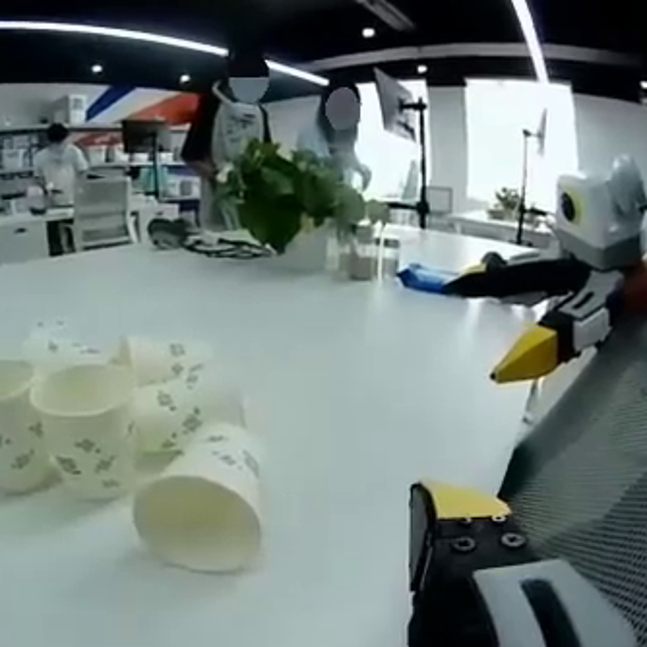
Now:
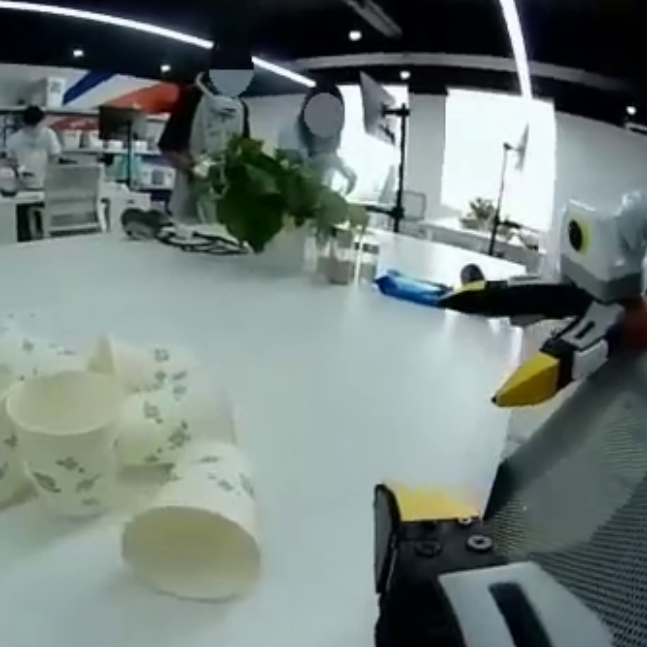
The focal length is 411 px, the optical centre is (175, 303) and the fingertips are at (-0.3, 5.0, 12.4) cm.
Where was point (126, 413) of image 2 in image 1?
[141, 400]
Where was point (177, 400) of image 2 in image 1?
[189, 388]
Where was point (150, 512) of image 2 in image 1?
[154, 483]
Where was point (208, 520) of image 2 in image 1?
[208, 490]
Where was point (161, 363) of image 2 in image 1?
[178, 357]
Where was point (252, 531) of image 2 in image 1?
[253, 503]
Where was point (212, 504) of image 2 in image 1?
[212, 475]
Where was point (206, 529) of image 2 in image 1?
[208, 501]
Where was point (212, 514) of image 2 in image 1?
[211, 483]
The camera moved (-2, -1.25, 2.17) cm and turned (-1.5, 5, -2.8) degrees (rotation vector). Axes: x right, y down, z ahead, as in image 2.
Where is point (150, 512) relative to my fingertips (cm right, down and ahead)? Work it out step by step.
Same point in image 1: (154, 483)
Lens distortion: too large to triangulate
Depth by eye ≈ 18.0 cm
Right of the camera ≈ -1.2 cm
Down from the camera ≈ 10.1 cm
From the fingertips = (right, down, depth) − fingertips = (-1.2, 10.1, 18.0) − (-0.3, 5.0, 12.4) = (-0.9, 5.1, 5.6) cm
If I closed now, would that point be between the fingertips? no
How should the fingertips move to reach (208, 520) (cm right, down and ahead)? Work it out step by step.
Same point in image 1: (208, 490)
Lens distortion: large, but it has little effect on this depth
With the camera's turn undone = (208, 490) rotated by (1.5, -5, 2.8) degrees = (163, 477)
Shift in x = 163 − 208 = -45 px
Pixels from centre = 163 − 175 = -12 px
Depth = (focal length × move right − pixels from centre × move ahead) ÷ shift = (411 × (-2) − (-12) × 2.17) ÷ (-45) = (-822 − (-26.04)) ÷ (-45) = -795.96 ÷ (-45) = 17.7 cm
Right of the camera ≈ 1.6 cm
Down from the camera ≈ 10.4 cm
From the fingertips = (right, down, depth) − fingertips = (1.6, 10.4, 17.7) − (-0.3, 5.0, 12.4) = (1.9, 5.4, 5.3) cm
If I closed now, would that point be between the fingertips? no
